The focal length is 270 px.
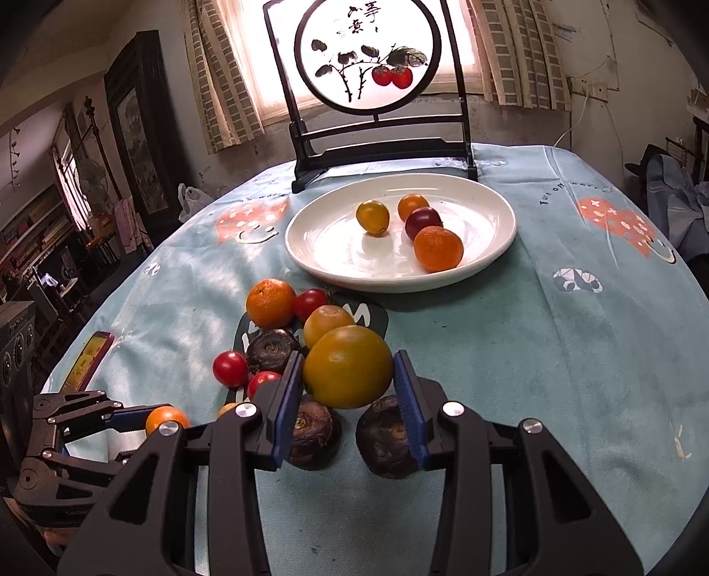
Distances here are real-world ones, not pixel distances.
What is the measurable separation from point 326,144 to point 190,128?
2.985 ft

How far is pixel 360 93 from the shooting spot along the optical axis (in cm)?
42.9

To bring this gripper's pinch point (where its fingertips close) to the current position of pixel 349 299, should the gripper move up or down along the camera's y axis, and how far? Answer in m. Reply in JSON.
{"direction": "up", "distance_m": 0.028}

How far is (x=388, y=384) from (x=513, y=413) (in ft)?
0.29

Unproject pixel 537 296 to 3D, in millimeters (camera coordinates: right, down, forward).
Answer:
(154, 6, 188)

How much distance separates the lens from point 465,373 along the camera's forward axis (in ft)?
0.53

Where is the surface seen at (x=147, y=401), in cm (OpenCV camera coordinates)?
(-19.6, 10.8, 19.1)

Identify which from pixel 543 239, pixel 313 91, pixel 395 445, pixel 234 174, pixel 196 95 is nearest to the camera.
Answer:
pixel 395 445

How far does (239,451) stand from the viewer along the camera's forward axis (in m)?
0.06

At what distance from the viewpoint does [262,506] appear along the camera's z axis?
0.387 ft

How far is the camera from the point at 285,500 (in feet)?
0.40

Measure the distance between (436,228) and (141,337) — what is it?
0.37 metres

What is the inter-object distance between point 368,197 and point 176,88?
5.335 feet

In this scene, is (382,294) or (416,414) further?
(382,294)

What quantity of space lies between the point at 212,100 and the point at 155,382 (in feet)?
3.97

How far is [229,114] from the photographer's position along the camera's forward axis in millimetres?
1000

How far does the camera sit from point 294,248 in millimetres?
275

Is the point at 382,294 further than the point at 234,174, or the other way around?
the point at 234,174

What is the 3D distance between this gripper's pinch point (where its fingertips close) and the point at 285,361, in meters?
0.08

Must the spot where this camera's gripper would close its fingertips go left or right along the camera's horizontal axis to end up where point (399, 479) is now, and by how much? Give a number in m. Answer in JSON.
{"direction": "right", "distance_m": 0.025}

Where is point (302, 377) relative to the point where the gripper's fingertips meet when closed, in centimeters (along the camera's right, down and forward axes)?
(-2.2, 0.2, -1.6)

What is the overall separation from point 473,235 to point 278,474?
11.09 inches

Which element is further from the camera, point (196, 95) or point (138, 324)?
point (196, 95)

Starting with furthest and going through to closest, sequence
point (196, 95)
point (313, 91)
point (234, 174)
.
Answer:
point (234, 174), point (196, 95), point (313, 91)

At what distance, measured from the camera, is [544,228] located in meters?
0.24

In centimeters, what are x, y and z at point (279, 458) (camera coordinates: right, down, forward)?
(-2.1, 5.0, 6.7)

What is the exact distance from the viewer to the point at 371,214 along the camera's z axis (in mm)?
293
